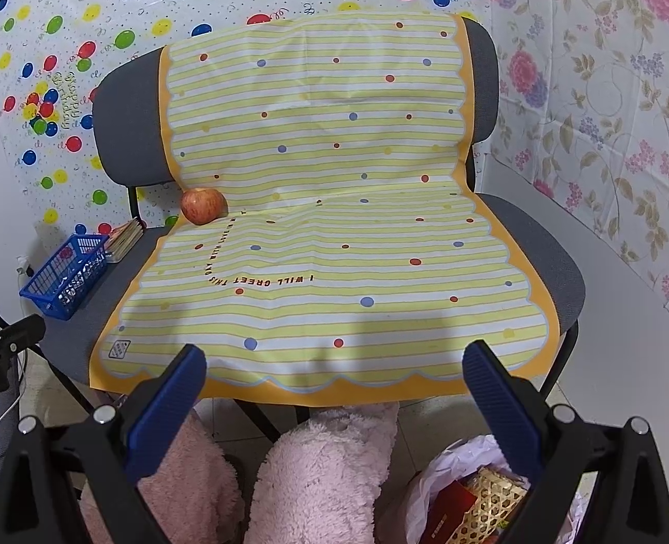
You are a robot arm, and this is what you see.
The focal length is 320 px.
What distance separates the point at (251,225) from the trash bag located at (458,522)? (Unit: inches) Reply in plain English.

The Euclidean distance from the point at (251,225) to the trash bag located at (458,522) measures 22.6 inches.

Please compare the trash bag located at (458,522) and the point at (535,416) and say which is nearer to the camera. Reply in plain English.

Between the point at (535,416) and the trash bag located at (458,522), the nearer to the camera turns out to be the point at (535,416).

Say the depth of the point at (464,76). (Unit: inches) Reply in plain English.

Along the camera's viewing axis, the point at (464,76) is 18.1 inches out.

What's the z-distance of the point at (255,168) from the camera? (Unit: inches) Reply in plain English.

Along the camera's viewing axis, the point at (255,168) is 21.4 inches out.

What distance is the point at (478,349) from the camera at? (Unit: inches) Reply in plain English.

The camera sees the point at (478,349) at a depth of 4.0 inches.

